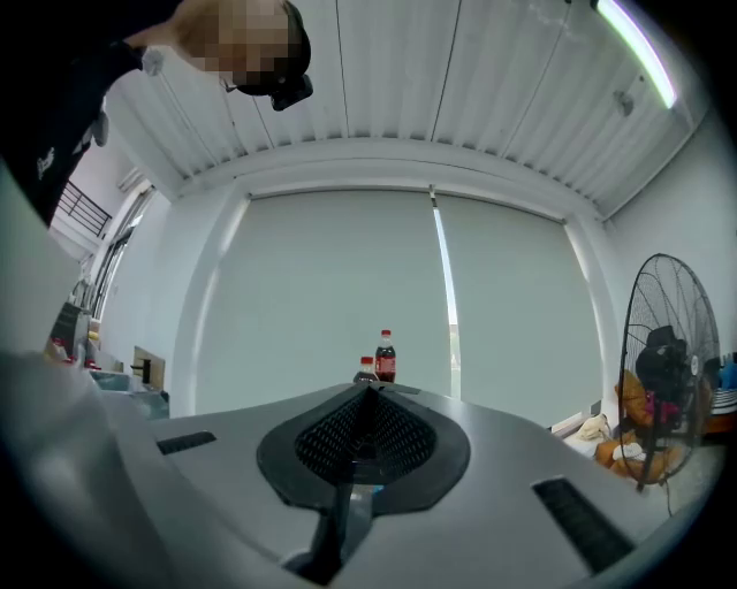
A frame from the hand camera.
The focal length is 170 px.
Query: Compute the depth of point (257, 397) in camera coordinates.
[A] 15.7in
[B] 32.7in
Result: B
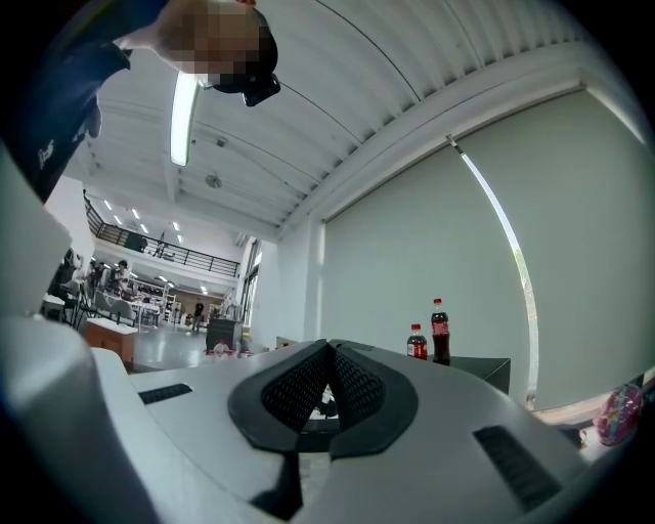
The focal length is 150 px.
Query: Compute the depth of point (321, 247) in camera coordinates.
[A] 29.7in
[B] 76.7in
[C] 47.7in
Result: B
